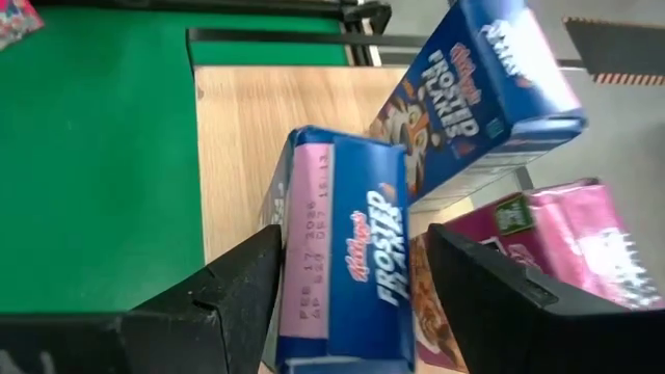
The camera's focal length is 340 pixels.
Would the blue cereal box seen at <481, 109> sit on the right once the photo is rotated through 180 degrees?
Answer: no
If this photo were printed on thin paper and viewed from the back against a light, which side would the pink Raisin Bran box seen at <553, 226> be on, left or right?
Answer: left
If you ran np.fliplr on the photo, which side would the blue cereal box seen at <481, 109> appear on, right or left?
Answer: left
